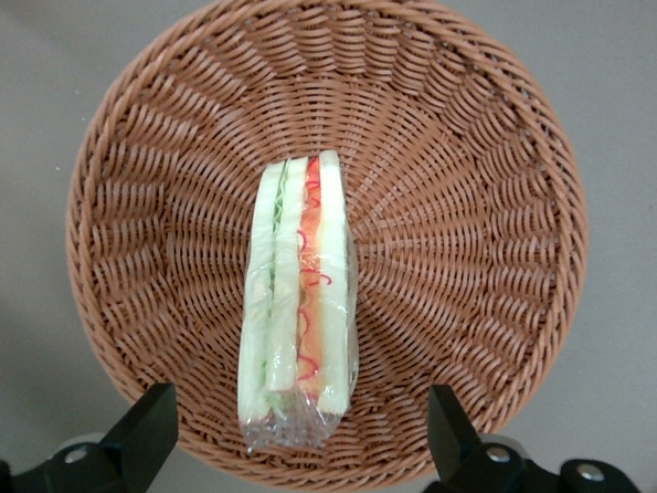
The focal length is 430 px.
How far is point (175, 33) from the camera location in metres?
0.228

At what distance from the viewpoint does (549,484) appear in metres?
0.097

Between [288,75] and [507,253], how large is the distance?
0.176 metres

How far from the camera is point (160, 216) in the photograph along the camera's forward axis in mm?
285

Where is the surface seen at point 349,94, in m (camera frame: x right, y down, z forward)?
(0.013, -0.095, 0.269)

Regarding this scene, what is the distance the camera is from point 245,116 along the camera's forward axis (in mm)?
274

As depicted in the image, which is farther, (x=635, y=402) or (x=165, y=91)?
(x=635, y=402)

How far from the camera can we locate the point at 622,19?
0.270 metres

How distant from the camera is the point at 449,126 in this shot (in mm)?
267

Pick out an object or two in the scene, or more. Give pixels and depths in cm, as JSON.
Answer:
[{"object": "sandwich", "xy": [296, 303], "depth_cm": 19.7}]

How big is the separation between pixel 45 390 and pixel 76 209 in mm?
162

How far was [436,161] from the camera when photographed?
0.881ft

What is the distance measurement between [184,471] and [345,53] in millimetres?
317

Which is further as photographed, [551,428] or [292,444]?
[551,428]

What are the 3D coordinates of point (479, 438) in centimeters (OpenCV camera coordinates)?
(4.1, 5.2, 11.4)

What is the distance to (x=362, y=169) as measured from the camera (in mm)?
271

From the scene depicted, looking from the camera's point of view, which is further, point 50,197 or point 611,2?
point 50,197

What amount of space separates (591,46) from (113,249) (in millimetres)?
327
